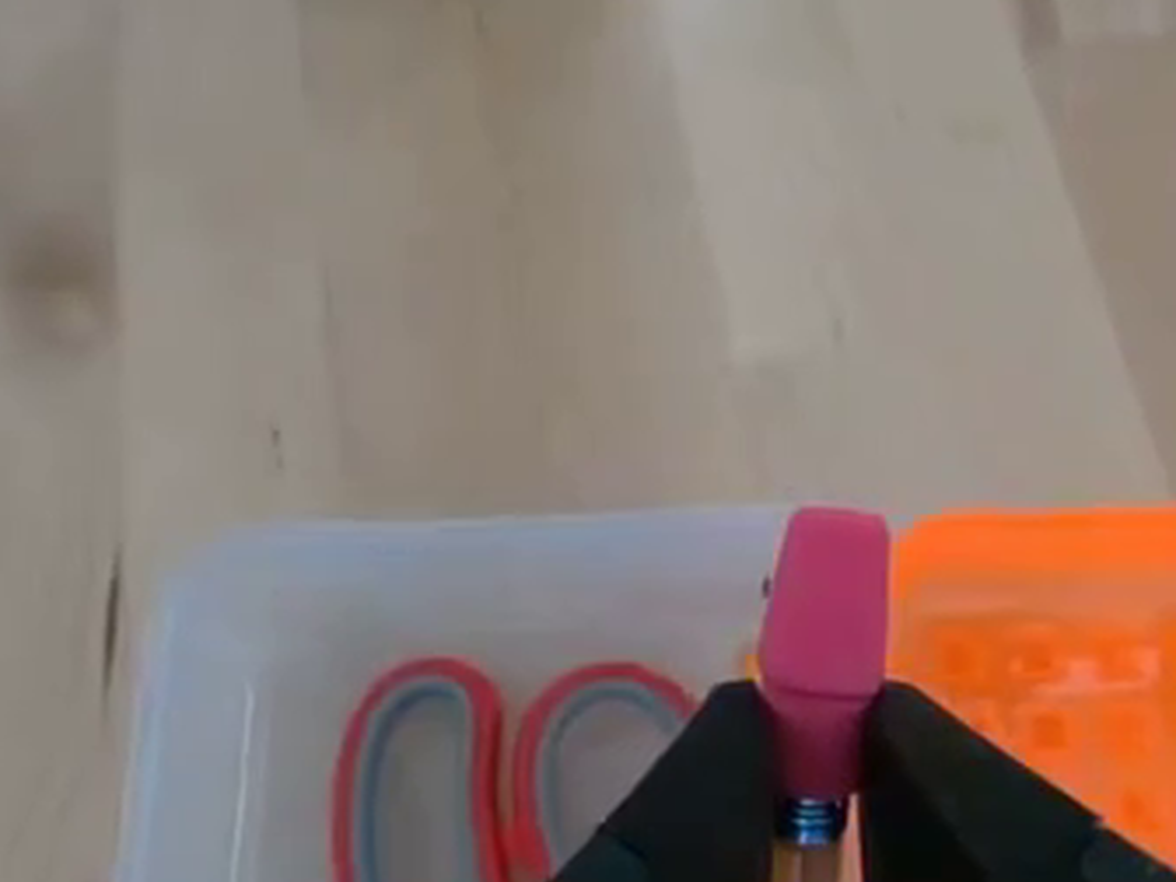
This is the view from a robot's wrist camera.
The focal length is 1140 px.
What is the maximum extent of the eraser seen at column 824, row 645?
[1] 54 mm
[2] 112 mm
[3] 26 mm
[3]
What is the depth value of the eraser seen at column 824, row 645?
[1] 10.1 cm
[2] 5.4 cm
[1]
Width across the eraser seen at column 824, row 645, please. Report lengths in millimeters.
11 mm
